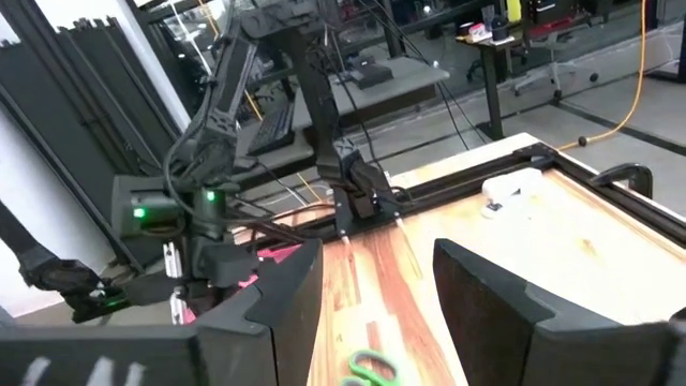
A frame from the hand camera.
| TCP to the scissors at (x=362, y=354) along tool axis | 239 millimetres |
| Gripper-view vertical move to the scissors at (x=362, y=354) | down |
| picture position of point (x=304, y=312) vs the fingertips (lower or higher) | lower |
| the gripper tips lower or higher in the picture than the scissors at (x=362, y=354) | higher |
